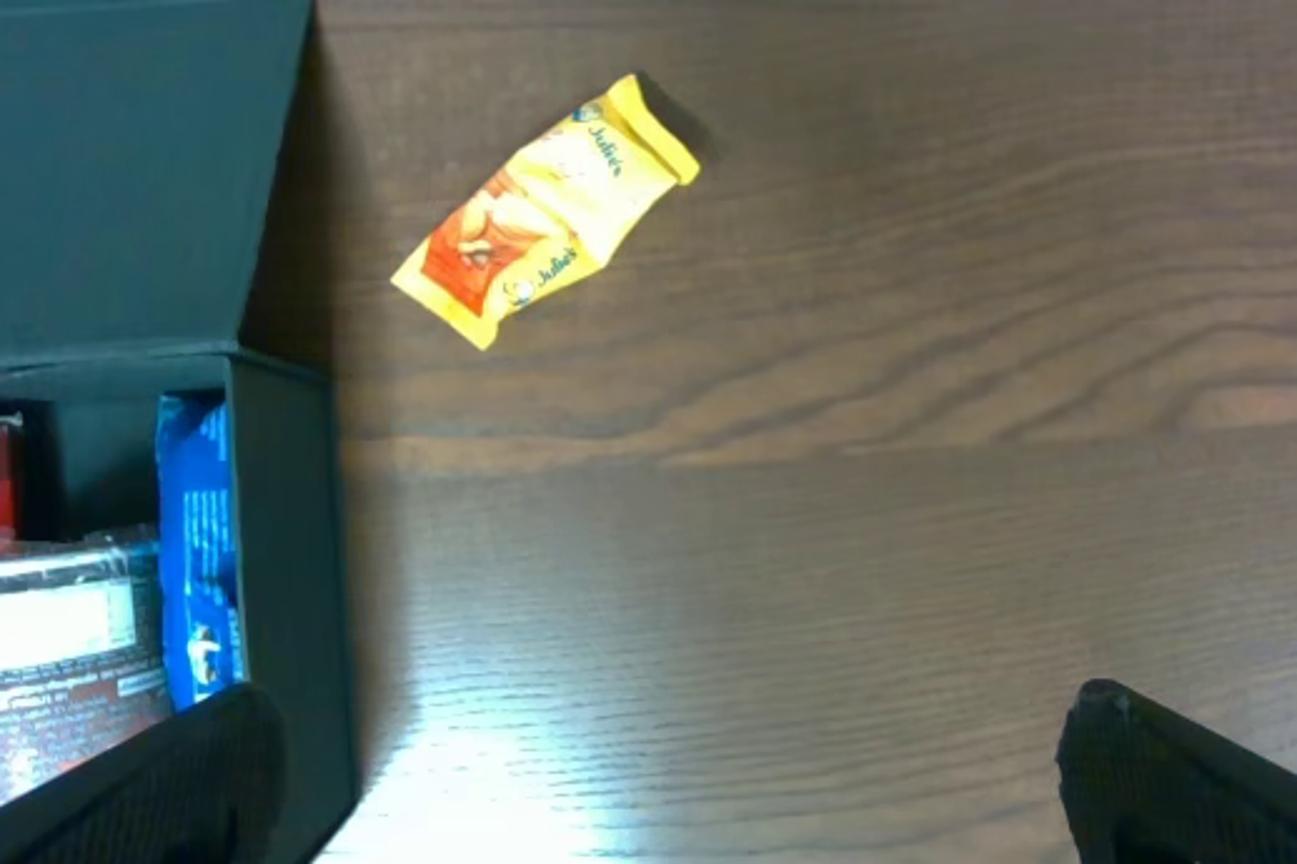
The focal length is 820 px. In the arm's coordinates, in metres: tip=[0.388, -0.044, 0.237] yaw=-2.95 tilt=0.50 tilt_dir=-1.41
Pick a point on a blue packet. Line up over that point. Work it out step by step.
Blue packet: pixel (204, 654)
Spot straight below the gripper: (653, 570)
Gap right in the image: about -0.162 m
Gap up in the image: about -0.028 m
Image right, in the arm's axes = (cos(yaw), sin(yaw)) = (cos(-2.95), sin(-2.95)) = (-0.982, -0.190)
Image up, in the arm's axes = (-sin(yaw), cos(yaw)) = (0.190, -0.982)
Move = gap right * image right + gap up * image up = -0.162 * (-0.982, -0.190) + (-0.028) * (0.190, -0.982) = (0.154, 0.058) m
Target = tip + move = (0.388, -0.044) + (0.154, 0.058) = (0.542, 0.014) m
Length of the move = sqrt(0.154^2 + 0.058^2) = 0.165 m
Lined up before the move (within 0.02 m)? 0.165 >= 0.02, so no
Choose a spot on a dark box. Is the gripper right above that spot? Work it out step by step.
Dark box: pixel (76, 123)
Spot straight below the gripper: (653, 570)
Gap right in the image: about -0.226 m
Gap up in the image: about 0.173 m
Image right, in the arm's axes = (cos(yaw), sin(yaw)) = (cos(-2.95), sin(-2.95)) = (-0.982, -0.190)
Image up, in the arm's axes = (-sin(yaw), cos(yaw)) = (0.190, -0.982)
Move = gap right * image right + gap up * image up = -0.226 * (-0.982, -0.190) + 0.173 * (0.190, -0.982) = (0.255, -0.127) m
Target = tip + move = (0.388, -0.044) + (0.255, -0.127) = (0.643, -0.171) m
Length of the move = sqrt(0.255^2 + (-0.127)^2) = 0.285 m
Lined up (within 0.02 m)? 0.285 >= 0.02, so no
